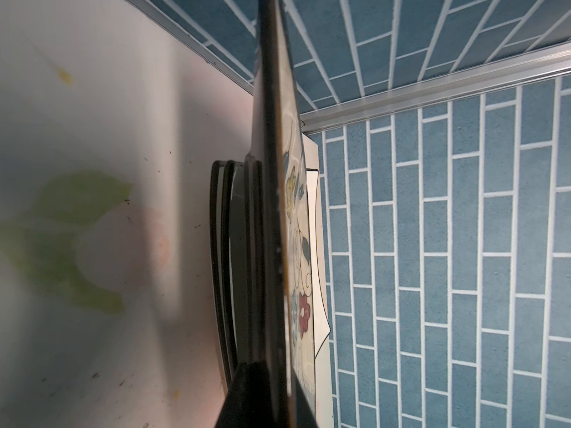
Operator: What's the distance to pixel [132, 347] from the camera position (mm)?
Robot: 105 millimeters.
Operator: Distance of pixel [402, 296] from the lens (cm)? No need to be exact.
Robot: 46 centimeters.
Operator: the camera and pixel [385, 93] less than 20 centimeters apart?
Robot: No.
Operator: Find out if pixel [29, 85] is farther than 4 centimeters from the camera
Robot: Yes.
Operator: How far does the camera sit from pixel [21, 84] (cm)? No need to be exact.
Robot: 8 centimeters.
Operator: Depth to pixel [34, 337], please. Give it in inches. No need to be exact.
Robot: 3 inches.
